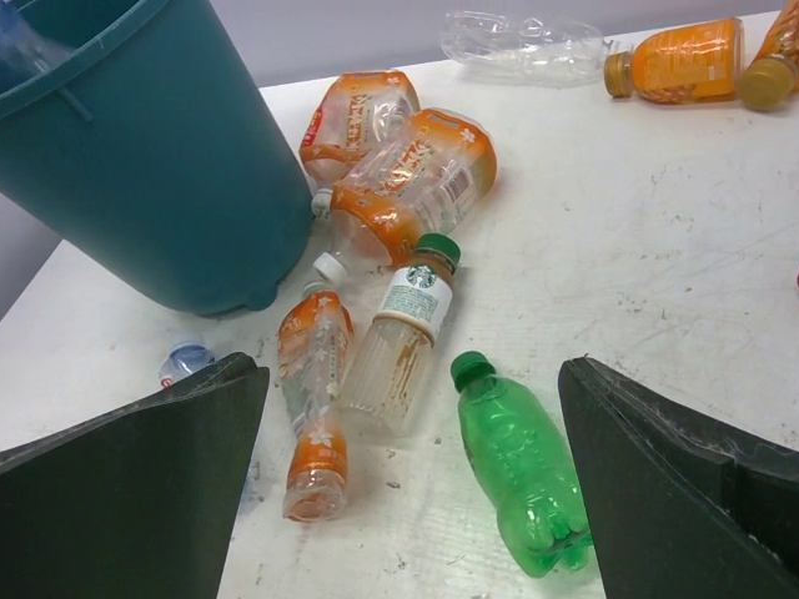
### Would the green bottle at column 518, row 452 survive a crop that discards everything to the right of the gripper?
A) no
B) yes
A)

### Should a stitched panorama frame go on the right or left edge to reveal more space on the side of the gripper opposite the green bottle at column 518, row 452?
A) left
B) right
A)

